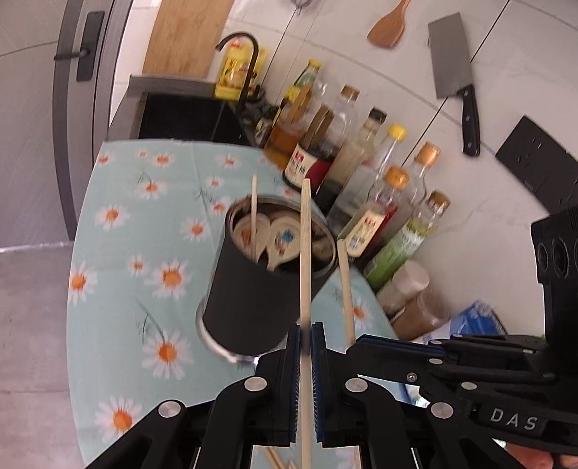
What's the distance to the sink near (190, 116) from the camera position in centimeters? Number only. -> 93.0
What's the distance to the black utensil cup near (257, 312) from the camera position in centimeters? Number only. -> 23.2
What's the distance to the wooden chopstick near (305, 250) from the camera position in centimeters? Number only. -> 13.8
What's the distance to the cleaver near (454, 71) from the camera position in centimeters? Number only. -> 34.9
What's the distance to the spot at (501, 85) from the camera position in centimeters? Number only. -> 28.8
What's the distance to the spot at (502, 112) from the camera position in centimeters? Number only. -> 29.7
